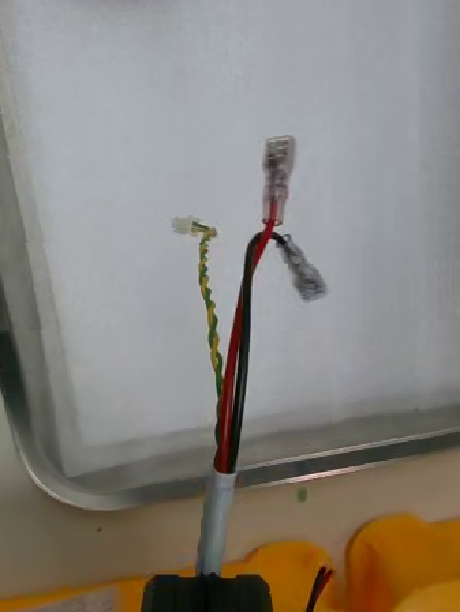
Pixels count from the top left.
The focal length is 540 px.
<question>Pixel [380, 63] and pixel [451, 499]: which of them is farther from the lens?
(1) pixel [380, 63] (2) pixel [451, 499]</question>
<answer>(2)</answer>
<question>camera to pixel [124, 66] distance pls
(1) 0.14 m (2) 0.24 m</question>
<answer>(2)</answer>
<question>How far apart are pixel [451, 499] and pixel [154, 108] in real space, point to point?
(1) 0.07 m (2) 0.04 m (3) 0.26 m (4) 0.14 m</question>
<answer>(3)</answer>
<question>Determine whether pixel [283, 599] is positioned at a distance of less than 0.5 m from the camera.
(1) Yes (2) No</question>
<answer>(1)</answer>
